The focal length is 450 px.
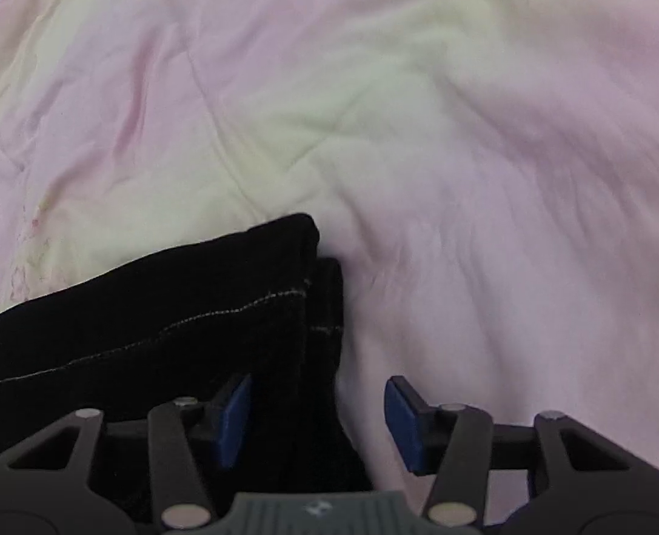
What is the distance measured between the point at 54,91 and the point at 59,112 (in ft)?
0.18

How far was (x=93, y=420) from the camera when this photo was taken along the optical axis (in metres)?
0.08

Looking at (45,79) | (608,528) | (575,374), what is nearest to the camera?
(608,528)

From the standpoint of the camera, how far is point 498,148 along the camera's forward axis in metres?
0.17

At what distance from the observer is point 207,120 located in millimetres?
241

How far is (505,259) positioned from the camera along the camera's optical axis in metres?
0.16

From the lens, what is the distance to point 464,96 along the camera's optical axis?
17.3 cm

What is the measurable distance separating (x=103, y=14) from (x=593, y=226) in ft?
1.51

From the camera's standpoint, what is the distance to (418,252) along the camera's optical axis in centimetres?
17.1

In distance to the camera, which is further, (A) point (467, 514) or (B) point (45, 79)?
(B) point (45, 79)

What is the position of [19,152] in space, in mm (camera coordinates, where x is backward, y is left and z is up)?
(-393, 332, 127)

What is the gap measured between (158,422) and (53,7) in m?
0.66

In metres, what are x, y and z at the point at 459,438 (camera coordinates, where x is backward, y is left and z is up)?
(-0.082, -0.026, -0.033)

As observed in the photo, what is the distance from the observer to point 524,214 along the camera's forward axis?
0.15 meters

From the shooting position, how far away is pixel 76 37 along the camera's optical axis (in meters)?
0.39

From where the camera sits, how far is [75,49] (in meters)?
0.38

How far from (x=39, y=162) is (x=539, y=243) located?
40.5cm

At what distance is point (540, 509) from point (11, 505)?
0.08 meters

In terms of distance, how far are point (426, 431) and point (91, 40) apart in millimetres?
452

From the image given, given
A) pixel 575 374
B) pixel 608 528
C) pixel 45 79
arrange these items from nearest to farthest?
1. pixel 608 528
2. pixel 575 374
3. pixel 45 79

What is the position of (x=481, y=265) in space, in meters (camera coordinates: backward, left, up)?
(-0.160, -0.056, 0.001)
